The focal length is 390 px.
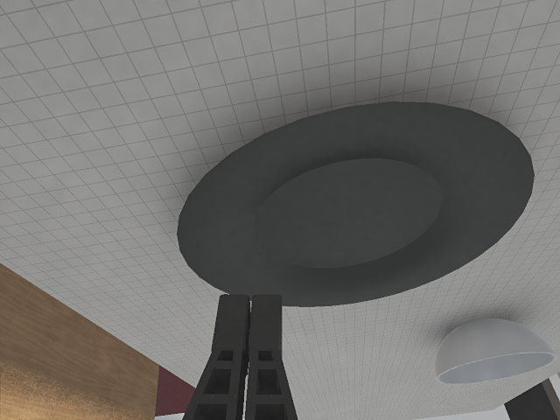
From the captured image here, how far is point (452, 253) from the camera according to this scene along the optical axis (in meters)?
0.237

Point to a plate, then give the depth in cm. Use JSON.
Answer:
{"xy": [356, 203], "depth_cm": 20.1}

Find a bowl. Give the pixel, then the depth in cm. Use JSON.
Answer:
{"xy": [489, 345], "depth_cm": 33.9}

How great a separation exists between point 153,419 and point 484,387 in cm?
80.8

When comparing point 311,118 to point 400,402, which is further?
point 400,402

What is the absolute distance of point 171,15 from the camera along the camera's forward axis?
120mm

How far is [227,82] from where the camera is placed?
14.1cm

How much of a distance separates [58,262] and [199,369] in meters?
0.254

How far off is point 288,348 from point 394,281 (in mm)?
179

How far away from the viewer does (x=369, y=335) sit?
38.9cm

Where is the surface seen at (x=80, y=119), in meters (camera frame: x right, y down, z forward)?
(-0.076, -0.034, 0.148)

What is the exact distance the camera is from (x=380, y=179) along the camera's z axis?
0.187 meters

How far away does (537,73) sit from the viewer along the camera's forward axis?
15.0cm

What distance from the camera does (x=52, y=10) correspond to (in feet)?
0.381

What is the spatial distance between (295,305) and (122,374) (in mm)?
804

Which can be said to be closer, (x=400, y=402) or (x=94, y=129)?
(x=94, y=129)

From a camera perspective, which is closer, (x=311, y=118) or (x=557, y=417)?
(x=311, y=118)

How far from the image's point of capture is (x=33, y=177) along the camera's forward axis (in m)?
0.171

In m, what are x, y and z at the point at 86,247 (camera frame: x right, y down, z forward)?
(-0.108, 0.021, 0.218)
